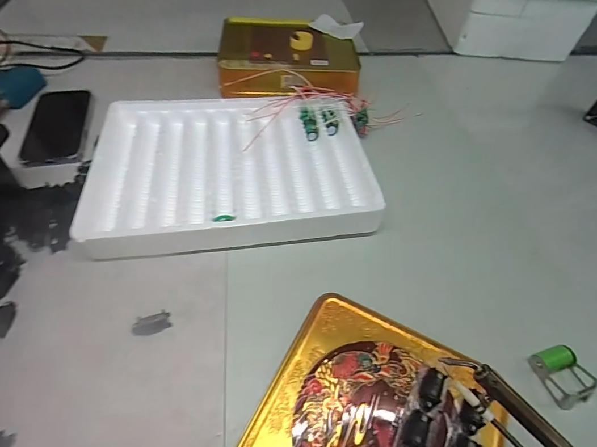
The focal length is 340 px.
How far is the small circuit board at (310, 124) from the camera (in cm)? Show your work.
Edge pixels: (304, 106), (315, 140)
Real span ≈ 5.3 cm
Apparent span = √((315 - 304)² + (140 - 106)²) = 36 px
Depth = focal length · real span / apparent span = 340 · 5.3 / 36 = 50.1 cm
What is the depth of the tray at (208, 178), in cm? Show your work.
Edge pixels: (75, 211), (384, 201)
Real span ≈ 41.1 cm
Apparent span = √((384 - 75)² + (211 - 201)²) = 309 px
Depth = focal length · real span / apparent span = 340 · 41.1 / 309 = 45.2 cm
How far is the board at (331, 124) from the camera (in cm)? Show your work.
Edge pixels: (326, 109), (334, 135)
Real span ≈ 4.1 cm
Apparent span = √((334 - 326)² + (135 - 109)²) = 27 px
Depth = focal length · real span / apparent span = 340 · 4.1 / 27 = 51.6 cm
